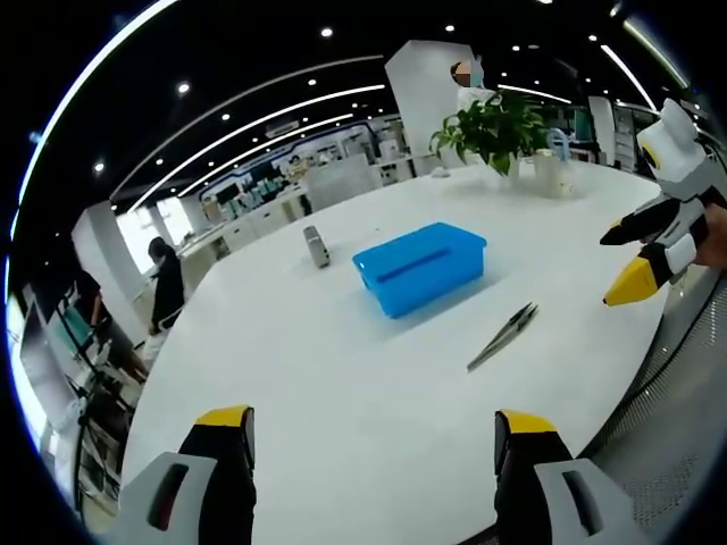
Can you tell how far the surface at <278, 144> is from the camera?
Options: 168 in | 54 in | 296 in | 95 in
168 in
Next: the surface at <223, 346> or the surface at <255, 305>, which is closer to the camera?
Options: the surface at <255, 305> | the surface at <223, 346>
the surface at <223, 346>
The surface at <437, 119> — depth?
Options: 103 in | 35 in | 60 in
103 in
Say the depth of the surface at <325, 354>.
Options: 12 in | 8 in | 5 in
12 in
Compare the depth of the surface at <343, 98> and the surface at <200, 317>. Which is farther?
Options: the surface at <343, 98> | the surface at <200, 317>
the surface at <343, 98>
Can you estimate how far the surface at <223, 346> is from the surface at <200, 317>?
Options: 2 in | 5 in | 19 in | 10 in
10 in
